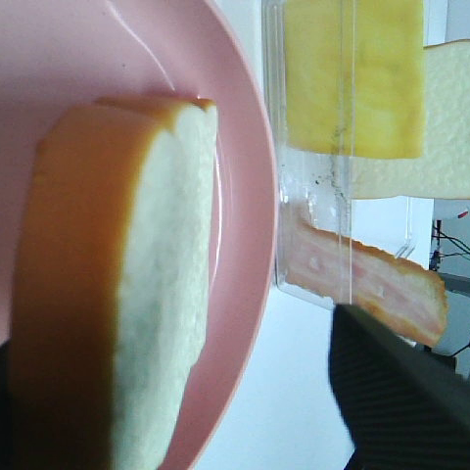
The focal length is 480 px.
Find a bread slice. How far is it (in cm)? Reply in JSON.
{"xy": [467, 161], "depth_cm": 31.8}
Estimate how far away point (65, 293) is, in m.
0.071
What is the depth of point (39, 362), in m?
0.073
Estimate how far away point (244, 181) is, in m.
0.226
